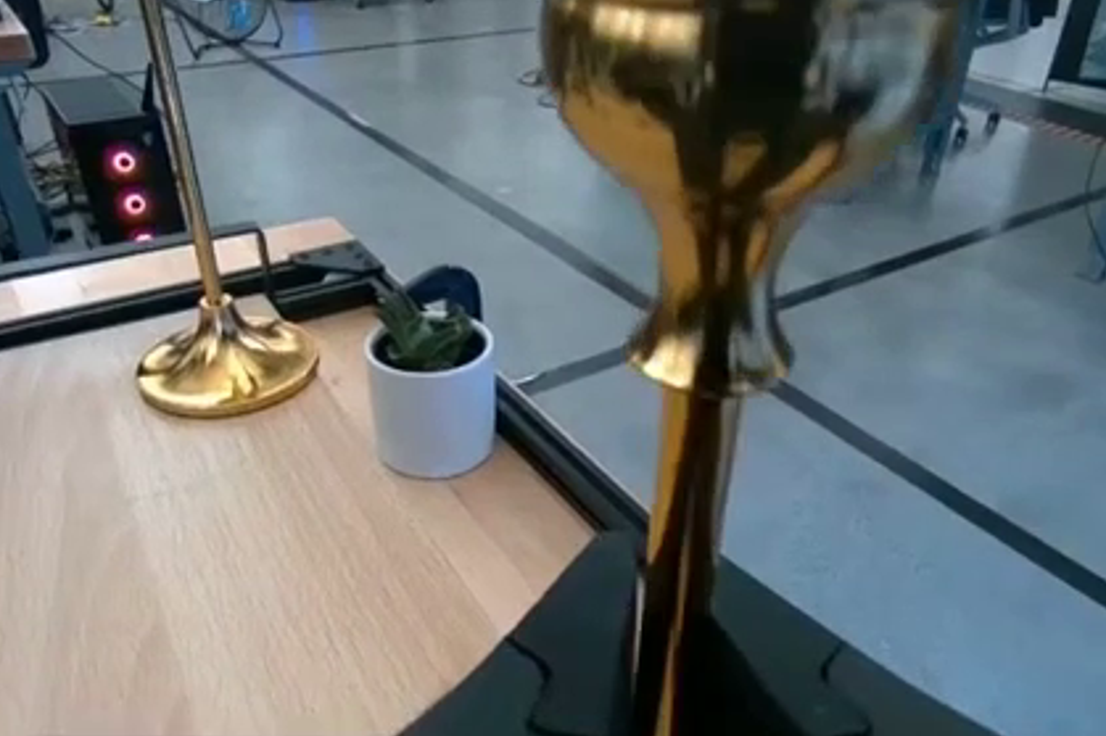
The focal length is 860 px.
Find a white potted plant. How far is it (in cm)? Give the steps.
Position in the image: (428, 349)
Edge pixels: (430, 309), (430, 478)
Size in the image = 478 − 309 = 169 px
Actual size ≈ 9.9 cm
Depth = focal length × actual size ÷ size in the image = 860 × 9.9 ÷ 169 = 50.4 cm
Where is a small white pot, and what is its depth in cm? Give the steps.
Position in the image: (434, 407)
Edge pixels: (373, 405), (495, 398)
Size in the image = √((495 − 373)² + (405 − 398)²) = 122 px
Actual size ≈ 7.0 cm
Depth = focal length × actual size ÷ size in the image = 860 × 7.0 ÷ 122 = 49.3 cm
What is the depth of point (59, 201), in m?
2.465
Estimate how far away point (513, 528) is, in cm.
46.9
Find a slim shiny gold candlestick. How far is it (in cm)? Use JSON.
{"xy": [745, 69], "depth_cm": 6.5}
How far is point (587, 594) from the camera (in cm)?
8.5
